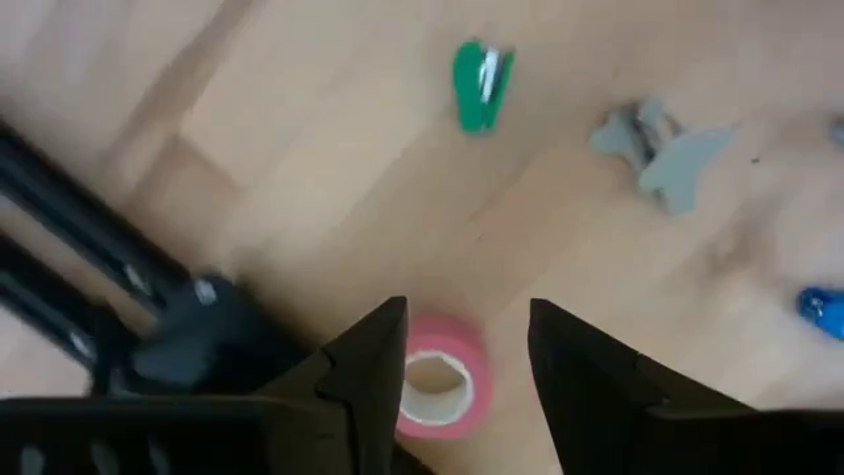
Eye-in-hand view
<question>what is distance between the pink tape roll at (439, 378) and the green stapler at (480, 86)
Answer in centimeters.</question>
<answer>About 16 cm.</answer>
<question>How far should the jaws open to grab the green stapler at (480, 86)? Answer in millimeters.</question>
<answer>24 mm wide.</answer>
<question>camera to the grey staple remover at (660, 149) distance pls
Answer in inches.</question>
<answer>Approximately 8 in.</answer>
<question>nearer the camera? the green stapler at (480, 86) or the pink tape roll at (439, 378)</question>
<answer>The nearer one is the green stapler.</answer>
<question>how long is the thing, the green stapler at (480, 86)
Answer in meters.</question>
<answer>Roughly 0.04 m.</answer>
